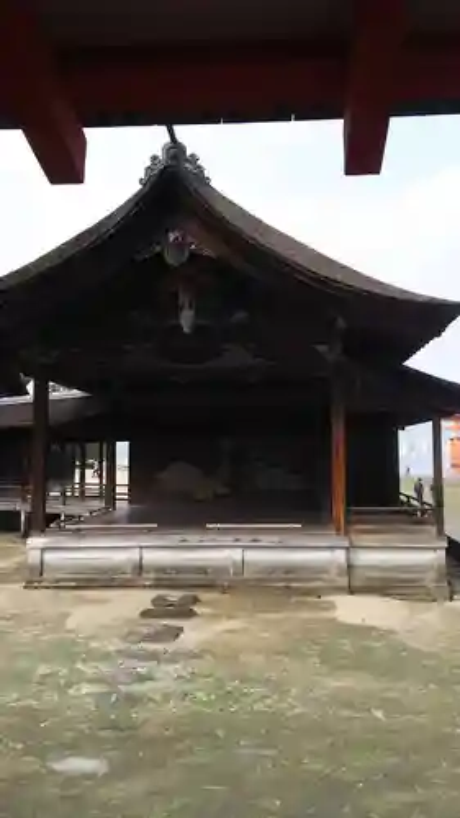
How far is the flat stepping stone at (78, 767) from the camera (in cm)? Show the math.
Edges: (47, 765), (108, 766)
Real size ≈ 33.9 cm
Size in the image = √((108 − 47)² + (766 − 765)²) = 61 px
Focal length ≈ 760 px
Distance = focal length × real size ÷ size in the image = 760 × 33.9 ÷ 61 = 422.4 cm
